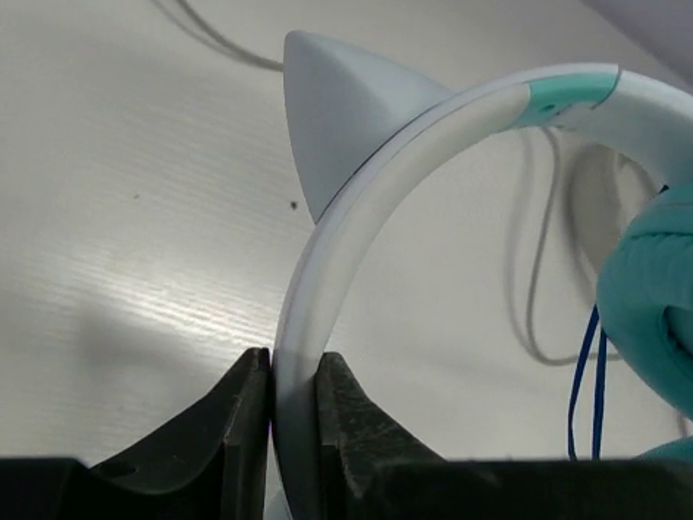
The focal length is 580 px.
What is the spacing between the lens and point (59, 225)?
248mm

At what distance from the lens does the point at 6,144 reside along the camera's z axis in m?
0.24

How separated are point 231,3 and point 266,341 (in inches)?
7.76

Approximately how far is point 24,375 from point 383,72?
190mm

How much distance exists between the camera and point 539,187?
46.4 cm

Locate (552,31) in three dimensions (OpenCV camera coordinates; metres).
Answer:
(0.187, -0.206, 0.544)

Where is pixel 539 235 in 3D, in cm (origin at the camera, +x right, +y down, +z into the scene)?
(14.7, -1.8, 44.7)

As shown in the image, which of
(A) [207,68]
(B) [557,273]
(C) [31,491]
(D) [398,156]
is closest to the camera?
(C) [31,491]

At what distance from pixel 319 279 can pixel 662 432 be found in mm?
458

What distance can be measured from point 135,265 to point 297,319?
0.538ft

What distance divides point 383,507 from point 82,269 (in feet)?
0.81

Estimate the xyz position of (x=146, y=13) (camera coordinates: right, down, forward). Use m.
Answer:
(-0.105, -0.129, 0.303)

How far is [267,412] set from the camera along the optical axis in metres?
0.12

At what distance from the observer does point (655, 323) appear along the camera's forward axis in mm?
157

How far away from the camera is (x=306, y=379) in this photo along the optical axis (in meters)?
0.12

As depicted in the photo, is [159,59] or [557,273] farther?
[557,273]

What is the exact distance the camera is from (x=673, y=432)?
480 mm

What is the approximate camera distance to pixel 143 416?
0.804ft

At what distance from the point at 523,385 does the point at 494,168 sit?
0.16m

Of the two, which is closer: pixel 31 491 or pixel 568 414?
pixel 31 491

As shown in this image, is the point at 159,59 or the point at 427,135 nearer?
the point at 427,135

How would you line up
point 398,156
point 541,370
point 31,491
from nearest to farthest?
point 31,491
point 398,156
point 541,370

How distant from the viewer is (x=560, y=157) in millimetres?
492
